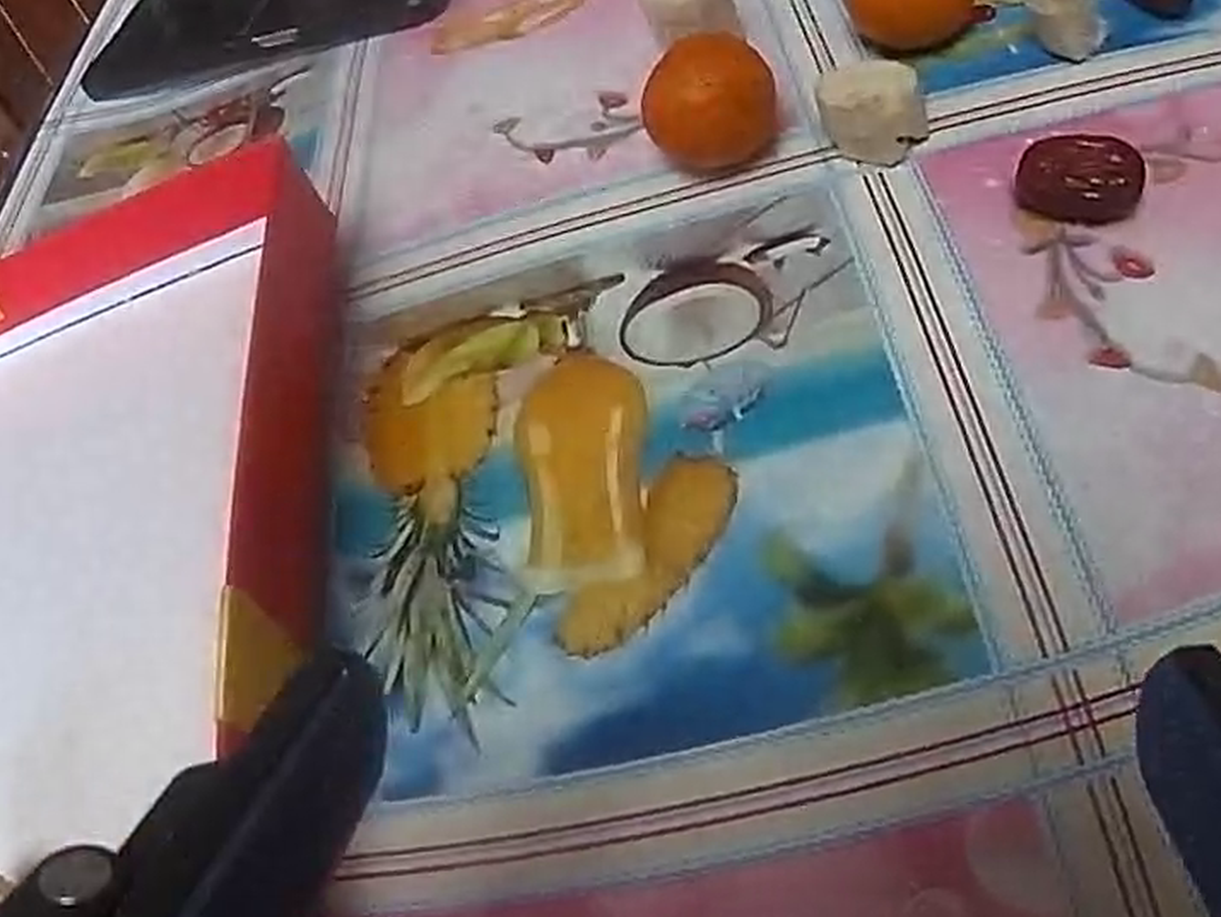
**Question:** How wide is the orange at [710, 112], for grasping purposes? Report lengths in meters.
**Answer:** 0.034 meters.

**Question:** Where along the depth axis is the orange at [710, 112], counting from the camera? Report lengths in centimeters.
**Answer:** 23.8 centimeters.

